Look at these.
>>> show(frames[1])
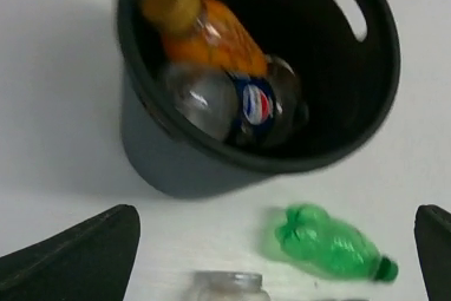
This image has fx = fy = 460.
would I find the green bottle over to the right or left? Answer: right
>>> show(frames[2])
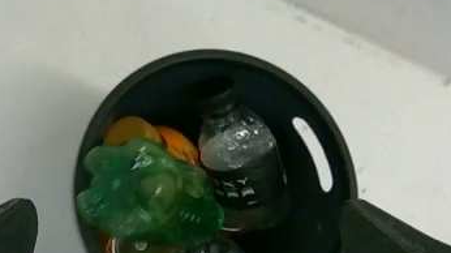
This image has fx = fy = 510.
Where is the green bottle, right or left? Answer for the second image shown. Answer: left
